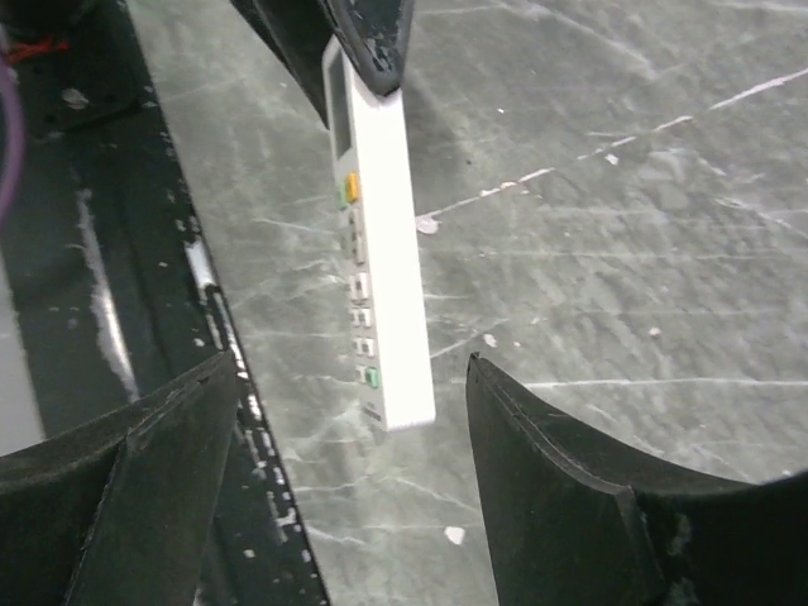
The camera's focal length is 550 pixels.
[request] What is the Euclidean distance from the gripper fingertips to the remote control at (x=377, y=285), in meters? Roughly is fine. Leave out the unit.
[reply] 0.05
